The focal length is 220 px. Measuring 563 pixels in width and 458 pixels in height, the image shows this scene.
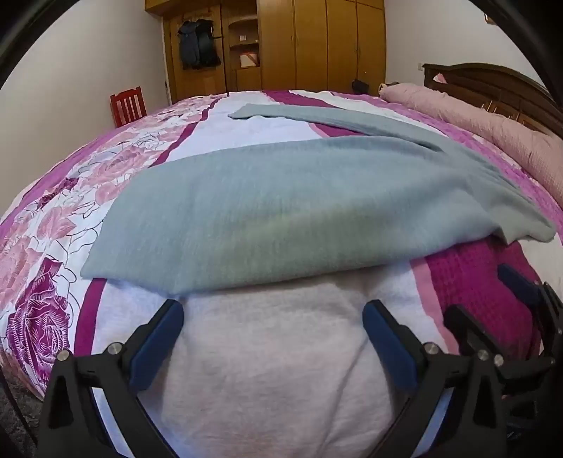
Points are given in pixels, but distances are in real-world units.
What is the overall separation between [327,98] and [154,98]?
245.6 cm

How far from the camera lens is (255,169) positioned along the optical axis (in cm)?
17.4

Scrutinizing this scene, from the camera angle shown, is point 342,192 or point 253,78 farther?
point 253,78

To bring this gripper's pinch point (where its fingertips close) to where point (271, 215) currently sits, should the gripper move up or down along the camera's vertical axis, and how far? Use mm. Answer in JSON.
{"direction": "up", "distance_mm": 51}

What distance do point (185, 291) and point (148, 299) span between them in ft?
0.074

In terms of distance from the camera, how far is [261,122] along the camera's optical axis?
0.335 meters

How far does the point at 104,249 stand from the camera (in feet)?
0.384

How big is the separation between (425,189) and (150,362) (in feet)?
0.713

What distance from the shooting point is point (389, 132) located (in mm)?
287

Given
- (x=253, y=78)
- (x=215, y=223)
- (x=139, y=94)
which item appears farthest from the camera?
(x=253, y=78)

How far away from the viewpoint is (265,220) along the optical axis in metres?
0.132

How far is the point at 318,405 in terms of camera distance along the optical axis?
70 mm

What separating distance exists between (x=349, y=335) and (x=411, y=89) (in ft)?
5.302

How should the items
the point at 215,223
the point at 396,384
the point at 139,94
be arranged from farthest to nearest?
the point at 139,94
the point at 215,223
the point at 396,384

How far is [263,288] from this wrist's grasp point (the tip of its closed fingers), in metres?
0.027

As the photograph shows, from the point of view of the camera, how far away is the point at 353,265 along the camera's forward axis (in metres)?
0.110

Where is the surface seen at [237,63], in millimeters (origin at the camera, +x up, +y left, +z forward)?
(2290, 438, 2063)

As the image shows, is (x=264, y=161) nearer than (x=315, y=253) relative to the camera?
No

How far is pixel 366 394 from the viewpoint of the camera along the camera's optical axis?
7.0cm

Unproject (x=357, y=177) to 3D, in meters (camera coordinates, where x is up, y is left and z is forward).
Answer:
(0.053, -0.071, 0.163)

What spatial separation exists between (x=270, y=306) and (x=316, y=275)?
2.9 cm

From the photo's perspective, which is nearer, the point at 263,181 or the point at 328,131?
the point at 263,181

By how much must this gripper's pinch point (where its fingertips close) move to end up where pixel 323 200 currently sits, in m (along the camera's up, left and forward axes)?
(0.063, -0.035, 0.012)

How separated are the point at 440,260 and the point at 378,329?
0.076 metres

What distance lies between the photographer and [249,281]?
0.351 ft

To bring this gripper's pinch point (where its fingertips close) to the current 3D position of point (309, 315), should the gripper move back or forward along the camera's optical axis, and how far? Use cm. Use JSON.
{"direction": "back", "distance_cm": 3.4}

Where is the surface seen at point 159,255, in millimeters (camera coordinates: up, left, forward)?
(-8, 66, 116)
